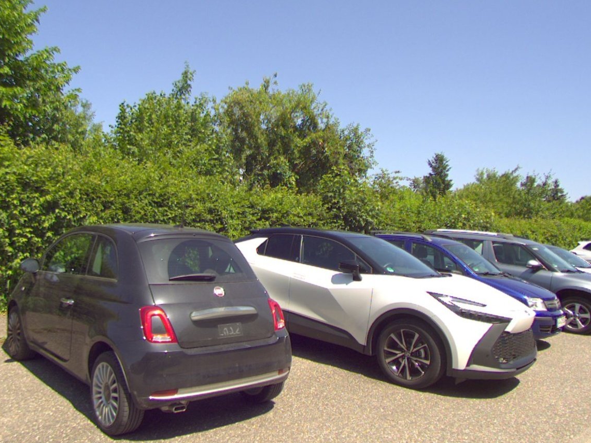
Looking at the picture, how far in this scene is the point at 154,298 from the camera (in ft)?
11.6

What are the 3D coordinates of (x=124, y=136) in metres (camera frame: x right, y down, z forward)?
(-5.26, -2.53, 15.41)

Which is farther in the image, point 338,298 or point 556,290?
point 556,290

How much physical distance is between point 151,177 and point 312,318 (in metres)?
4.62

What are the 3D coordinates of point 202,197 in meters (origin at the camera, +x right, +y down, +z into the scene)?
(-1.84, -0.46, 10.08)

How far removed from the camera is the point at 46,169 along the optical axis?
7868 millimetres

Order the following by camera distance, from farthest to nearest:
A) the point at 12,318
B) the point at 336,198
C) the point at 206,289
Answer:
the point at 336,198, the point at 12,318, the point at 206,289

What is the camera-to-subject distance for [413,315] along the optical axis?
548 centimetres

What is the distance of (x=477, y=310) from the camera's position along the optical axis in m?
5.26

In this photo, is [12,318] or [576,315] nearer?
[12,318]

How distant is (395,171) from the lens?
1940 cm

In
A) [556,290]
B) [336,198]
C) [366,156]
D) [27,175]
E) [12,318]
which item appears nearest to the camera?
[12,318]

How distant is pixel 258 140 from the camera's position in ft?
56.6

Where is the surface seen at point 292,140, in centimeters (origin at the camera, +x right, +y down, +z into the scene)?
(-15, -262, 1761)

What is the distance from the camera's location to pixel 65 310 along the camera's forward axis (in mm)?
4131

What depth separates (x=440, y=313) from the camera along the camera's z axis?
5.31 m

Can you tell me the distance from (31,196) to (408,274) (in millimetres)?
5627

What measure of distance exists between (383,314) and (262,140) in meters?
12.3

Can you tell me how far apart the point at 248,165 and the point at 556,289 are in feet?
36.7

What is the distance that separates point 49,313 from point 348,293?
3191 millimetres

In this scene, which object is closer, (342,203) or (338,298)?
(338,298)

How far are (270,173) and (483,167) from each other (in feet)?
64.3

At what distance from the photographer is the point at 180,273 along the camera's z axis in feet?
12.4
